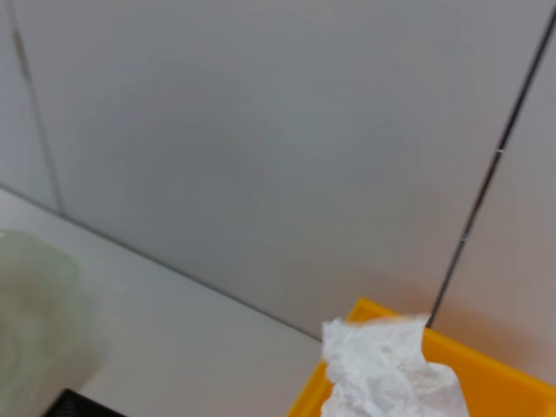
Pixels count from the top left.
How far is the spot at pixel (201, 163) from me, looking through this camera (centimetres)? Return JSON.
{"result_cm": 41.3}
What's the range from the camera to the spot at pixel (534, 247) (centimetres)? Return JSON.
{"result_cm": 31.5}
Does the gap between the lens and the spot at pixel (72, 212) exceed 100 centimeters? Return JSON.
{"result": false}
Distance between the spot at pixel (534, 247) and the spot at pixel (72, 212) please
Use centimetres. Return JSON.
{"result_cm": 44.2}
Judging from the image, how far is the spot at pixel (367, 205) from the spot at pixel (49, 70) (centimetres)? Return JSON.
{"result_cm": 28.4}
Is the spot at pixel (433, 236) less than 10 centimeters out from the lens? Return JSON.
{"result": false}
